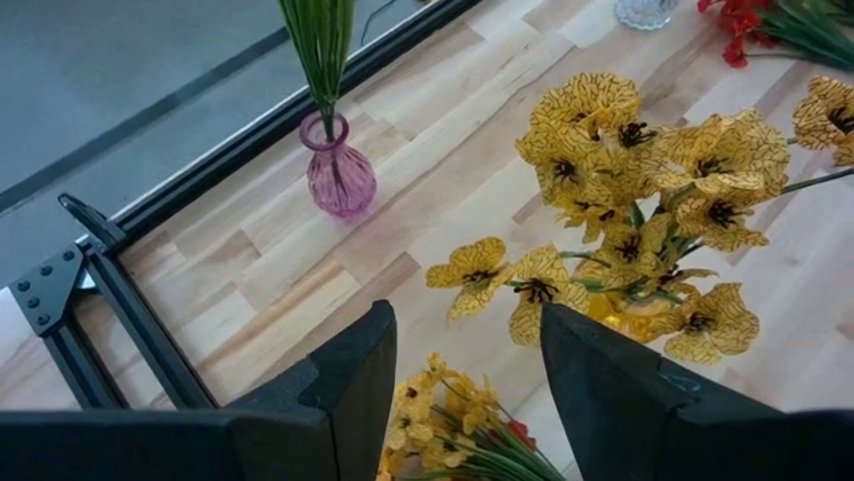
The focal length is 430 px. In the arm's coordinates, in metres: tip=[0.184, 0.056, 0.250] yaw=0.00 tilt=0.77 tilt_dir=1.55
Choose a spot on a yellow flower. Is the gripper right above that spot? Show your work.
Yellow flower: pixel (475, 271)
Spot straight below the gripper: (440, 399)
Offset right in the image: about 0.004 m
Offset up in the image: about 0.021 m
Image right, in the arm's axes = (cos(yaw), sin(yaw)) = (cos(0.00), sin(0.00)) = (1.000, 0.000)
Image up, in the arm's axes = (-sin(yaw), cos(yaw)) = (0.000, 1.000)
Move = offset right * image right + offset up * image up = 0.004 * (1.000, 0.000) + 0.021 * (0.000, 1.000) = (0.004, 0.021) m
Target = tip + move = (0.184, 0.056) + (0.004, 0.021) = (0.188, 0.077) m
Distance to move = sqrt(0.004^2 + 0.021^2) = 0.021 m
Lined up (within 0.02 m)? 0.021 >= 0.02, so no
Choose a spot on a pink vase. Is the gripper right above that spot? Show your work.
Pink vase: pixel (342, 179)
Spot straight below the gripper: (440, 399)
Offset right in the image: about -0.082 m
Offset up in the image: about 0.170 m
Image right, in the arm's axes = (cos(yaw), sin(yaw)) = (cos(0.00), sin(0.00)) = (1.000, 0.000)
Image up, in the arm's axes = (-sin(yaw), cos(yaw)) = (0.000, 1.000)
Move = offset right * image right + offset up * image up = -0.082 * (1.000, 0.000) + 0.170 * (0.000, 1.000) = (-0.082, 0.170) m
Target = tip + move = (0.184, 0.056) + (-0.082, 0.170) = (0.102, 0.226) m
Distance to move = sqrt((-0.082)^2 + 0.170^2) = 0.189 m
Lined up (within 0.02 m)? 0.189 >= 0.02, so no
